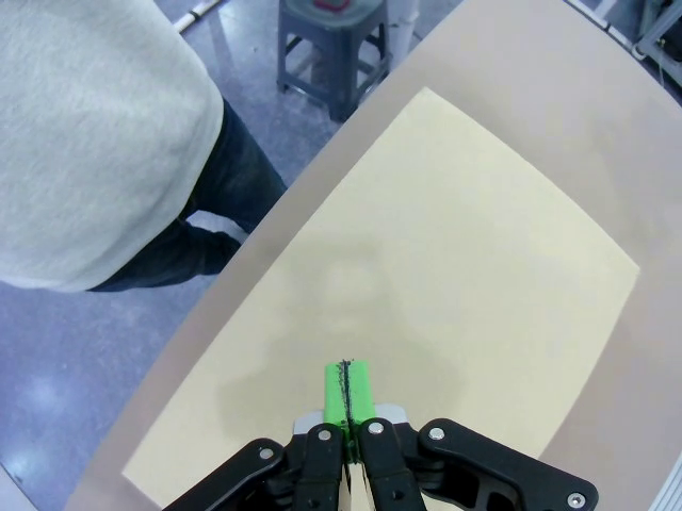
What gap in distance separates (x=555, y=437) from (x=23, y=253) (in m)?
0.533

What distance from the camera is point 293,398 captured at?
8.25 inches

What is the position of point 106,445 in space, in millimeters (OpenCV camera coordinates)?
(-237, 185, 309)

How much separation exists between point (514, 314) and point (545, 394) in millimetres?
59

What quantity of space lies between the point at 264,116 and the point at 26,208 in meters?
1.210

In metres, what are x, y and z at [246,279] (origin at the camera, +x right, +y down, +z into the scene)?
(-0.085, 0.016, 0.339)

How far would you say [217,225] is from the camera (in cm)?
126.3

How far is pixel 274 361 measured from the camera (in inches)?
8.38

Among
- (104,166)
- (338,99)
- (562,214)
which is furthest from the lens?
(338,99)

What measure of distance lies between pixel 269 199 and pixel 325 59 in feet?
1.917

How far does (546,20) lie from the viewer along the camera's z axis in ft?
1.333

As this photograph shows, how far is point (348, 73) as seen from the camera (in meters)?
1.117

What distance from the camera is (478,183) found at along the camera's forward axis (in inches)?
9.17

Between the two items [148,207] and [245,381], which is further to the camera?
[148,207]

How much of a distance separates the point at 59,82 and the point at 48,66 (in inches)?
0.65

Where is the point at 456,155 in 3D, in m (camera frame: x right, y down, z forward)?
(0.074, -0.068, 0.235)

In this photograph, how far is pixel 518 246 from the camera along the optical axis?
0.748 feet

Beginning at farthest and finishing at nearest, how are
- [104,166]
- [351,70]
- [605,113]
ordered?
[351,70] > [605,113] > [104,166]

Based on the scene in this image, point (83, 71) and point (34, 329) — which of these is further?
point (34, 329)

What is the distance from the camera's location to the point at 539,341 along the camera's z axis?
0.220m

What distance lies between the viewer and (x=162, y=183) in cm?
38.0

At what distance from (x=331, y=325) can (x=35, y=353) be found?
5.453ft

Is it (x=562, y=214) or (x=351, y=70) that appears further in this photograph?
(x=351, y=70)
